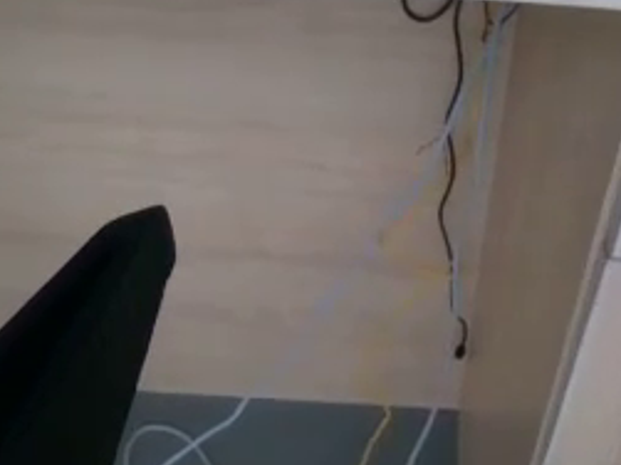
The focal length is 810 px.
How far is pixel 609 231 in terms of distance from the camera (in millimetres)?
384

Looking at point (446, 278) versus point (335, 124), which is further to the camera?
point (446, 278)

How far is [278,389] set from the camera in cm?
123.5

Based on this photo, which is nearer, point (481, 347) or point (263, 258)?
point (481, 347)

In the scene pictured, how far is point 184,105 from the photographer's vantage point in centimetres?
90.0

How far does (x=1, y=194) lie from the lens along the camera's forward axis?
102.7 centimetres

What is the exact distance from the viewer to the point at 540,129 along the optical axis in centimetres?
58.0

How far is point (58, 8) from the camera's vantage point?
84.2cm

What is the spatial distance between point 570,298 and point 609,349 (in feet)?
0.125

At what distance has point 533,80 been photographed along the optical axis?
2.044 ft

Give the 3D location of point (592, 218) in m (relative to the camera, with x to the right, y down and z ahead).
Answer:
(0.148, -0.007, 0.404)

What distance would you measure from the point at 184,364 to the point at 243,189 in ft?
1.228

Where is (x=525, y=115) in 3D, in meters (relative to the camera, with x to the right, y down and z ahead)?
(0.181, -0.098, 0.656)

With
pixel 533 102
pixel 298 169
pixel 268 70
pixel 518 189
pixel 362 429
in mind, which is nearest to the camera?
pixel 533 102

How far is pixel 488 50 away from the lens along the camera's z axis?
787 millimetres

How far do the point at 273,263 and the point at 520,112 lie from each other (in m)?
0.451

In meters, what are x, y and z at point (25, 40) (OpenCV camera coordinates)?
(-0.283, -0.193, 0.872)

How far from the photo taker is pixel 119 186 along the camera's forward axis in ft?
3.253

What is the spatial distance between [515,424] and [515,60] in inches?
13.73

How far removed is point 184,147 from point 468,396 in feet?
1.522

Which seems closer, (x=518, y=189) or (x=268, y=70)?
(x=518, y=189)

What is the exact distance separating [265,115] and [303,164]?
75 millimetres

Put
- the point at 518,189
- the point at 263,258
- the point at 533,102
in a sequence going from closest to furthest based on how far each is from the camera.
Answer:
the point at 533,102
the point at 518,189
the point at 263,258
